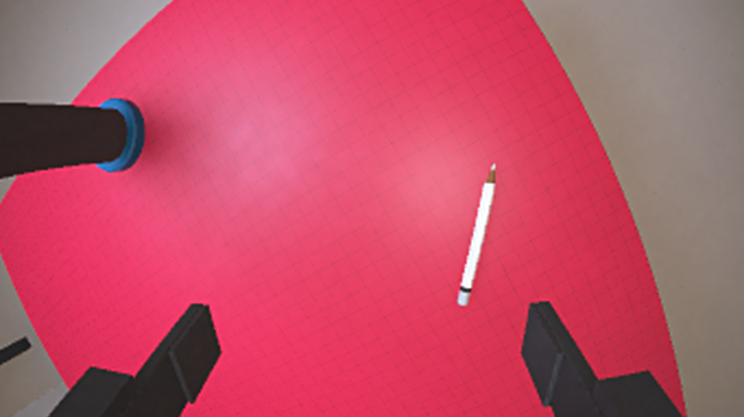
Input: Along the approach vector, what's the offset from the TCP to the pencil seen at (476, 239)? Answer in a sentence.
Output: In the gripper's forward direction, the gap from the tips to the pencil seen at (476, 239) measures 9 in.
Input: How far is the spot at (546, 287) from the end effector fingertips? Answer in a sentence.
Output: From the fingertips, the distance to the spot at (546, 287) comes to 12 in.
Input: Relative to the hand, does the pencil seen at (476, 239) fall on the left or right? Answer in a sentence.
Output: Compared with the jaws, the pencil seen at (476, 239) is off to the right.
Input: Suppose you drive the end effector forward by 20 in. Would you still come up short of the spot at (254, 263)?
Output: Nope
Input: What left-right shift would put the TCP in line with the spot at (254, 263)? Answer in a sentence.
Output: Laterally, the spot at (254, 263) lies away from the gripper tips by 6 in left.
